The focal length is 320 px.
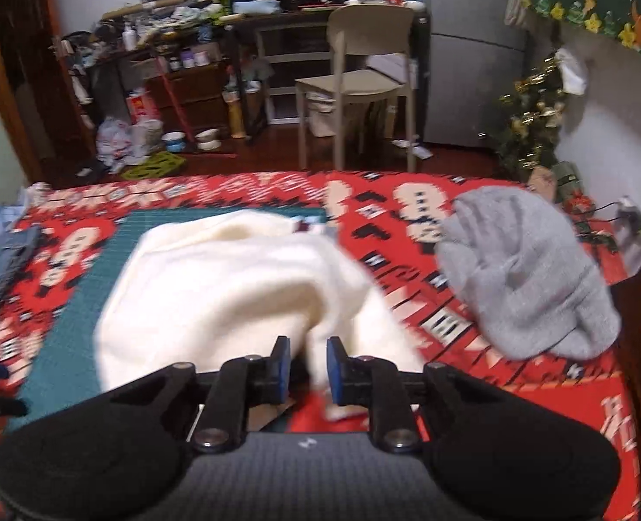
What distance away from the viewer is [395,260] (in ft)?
1.07

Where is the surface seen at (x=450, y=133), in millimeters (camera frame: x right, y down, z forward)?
(682, -665, 1501)

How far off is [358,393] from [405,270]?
0.24 metres

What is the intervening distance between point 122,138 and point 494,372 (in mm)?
2350

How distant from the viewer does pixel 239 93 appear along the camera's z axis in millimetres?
1501

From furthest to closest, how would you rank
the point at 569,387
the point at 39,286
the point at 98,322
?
the point at 39,286 > the point at 98,322 > the point at 569,387

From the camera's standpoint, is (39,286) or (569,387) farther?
(39,286)

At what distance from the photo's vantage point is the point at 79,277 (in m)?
0.33

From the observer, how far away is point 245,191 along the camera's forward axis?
17.41 inches

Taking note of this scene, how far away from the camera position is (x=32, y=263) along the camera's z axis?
35.9 cm

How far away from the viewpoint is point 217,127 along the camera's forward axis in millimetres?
1743

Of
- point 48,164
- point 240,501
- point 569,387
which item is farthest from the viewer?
point 48,164

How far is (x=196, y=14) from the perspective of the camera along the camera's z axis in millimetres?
1298

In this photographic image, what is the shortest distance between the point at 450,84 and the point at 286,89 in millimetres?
966

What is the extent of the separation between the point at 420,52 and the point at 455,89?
9.93 inches

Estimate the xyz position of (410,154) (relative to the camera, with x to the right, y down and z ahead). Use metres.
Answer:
(0.373, -0.439, 1.253)

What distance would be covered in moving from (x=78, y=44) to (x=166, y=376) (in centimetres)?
256.1

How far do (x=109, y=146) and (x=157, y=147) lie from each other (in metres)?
0.40

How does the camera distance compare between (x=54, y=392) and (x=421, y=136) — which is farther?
(x=421, y=136)

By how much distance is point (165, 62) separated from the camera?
4.856 ft

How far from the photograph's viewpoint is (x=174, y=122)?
1717 millimetres

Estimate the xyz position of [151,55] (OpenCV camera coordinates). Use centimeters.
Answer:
(-100.0, -124.0, 145.0)

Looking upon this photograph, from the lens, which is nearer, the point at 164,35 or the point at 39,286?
the point at 39,286
